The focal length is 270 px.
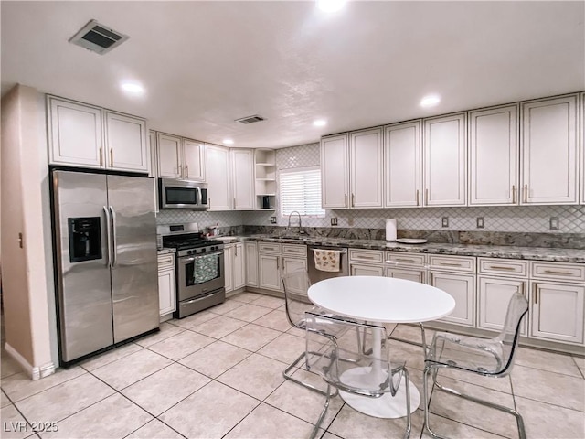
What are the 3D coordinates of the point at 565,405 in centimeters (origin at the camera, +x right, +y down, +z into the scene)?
(198, 135, 197)

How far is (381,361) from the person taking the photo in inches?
62.7

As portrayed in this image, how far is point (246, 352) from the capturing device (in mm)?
2779

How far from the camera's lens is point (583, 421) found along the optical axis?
1.83m

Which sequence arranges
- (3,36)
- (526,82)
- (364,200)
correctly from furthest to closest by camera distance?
(364,200)
(526,82)
(3,36)

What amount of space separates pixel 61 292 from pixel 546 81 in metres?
4.82

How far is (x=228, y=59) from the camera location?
2.02 meters

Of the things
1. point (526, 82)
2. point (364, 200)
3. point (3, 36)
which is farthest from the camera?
point (364, 200)

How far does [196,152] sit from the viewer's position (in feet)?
14.1

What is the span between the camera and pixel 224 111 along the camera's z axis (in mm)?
3045

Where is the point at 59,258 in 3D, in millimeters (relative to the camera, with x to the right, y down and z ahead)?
(-2126, 355, 2490)

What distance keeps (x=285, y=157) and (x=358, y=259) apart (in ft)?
7.98

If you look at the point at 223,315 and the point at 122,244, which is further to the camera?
the point at 223,315

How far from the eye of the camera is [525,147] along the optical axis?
294 centimetres

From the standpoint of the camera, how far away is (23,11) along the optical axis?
1485 mm

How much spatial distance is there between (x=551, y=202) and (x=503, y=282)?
3.22 ft

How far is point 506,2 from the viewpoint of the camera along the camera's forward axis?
1495mm

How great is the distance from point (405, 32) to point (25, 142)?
3116 millimetres

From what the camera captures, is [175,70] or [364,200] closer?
[175,70]

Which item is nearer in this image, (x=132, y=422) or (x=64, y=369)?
(x=132, y=422)

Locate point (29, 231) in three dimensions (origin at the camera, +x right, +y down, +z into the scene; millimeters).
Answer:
(-2283, 107, 2367)

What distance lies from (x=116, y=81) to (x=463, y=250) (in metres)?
3.78

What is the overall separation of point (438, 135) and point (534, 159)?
986 mm
